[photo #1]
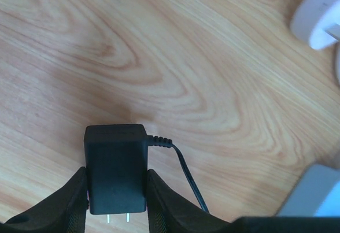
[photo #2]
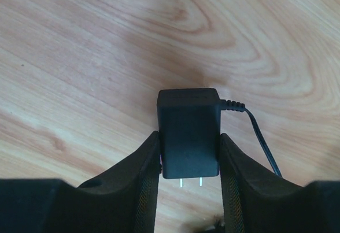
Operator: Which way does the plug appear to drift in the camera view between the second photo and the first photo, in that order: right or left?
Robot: left
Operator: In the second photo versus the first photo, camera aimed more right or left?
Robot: left
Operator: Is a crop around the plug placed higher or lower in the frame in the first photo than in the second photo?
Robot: lower
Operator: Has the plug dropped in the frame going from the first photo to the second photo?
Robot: no
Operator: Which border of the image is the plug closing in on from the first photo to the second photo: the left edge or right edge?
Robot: right edge
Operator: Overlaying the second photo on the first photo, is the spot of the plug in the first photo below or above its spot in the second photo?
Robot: below
